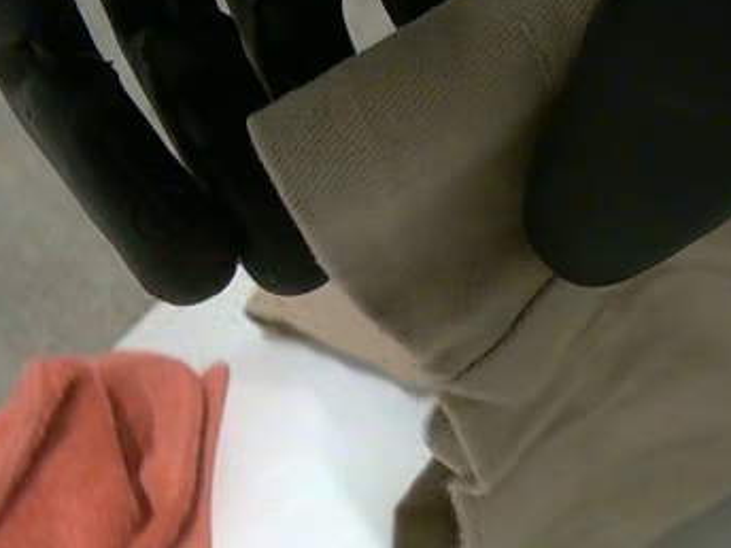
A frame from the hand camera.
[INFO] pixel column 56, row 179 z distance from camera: 626 mm
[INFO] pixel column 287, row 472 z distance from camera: 364 mm
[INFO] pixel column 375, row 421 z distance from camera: 351 mm
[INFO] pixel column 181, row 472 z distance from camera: 385 mm
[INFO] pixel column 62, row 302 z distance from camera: 656 mm
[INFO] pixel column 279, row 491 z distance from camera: 357 mm
